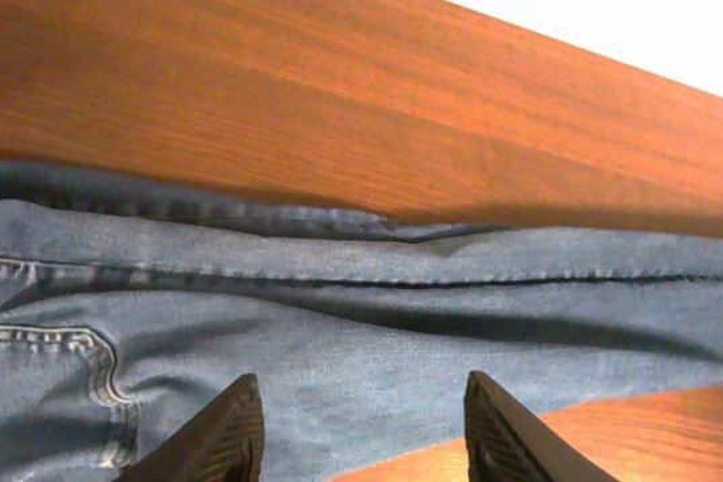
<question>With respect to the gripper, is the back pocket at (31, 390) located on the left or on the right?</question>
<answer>left</answer>
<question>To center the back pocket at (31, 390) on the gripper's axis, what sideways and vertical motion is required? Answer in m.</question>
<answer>0.197 left, 0.117 down</answer>
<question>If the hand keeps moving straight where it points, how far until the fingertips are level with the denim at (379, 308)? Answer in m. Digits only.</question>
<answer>0.197</answer>
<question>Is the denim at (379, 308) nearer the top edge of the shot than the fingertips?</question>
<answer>yes</answer>
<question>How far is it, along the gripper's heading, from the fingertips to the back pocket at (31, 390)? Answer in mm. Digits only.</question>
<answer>117</answer>
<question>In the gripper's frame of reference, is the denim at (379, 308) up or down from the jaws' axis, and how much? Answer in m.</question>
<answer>0.114 down</answer>
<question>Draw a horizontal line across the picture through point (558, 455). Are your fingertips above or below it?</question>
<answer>above</answer>
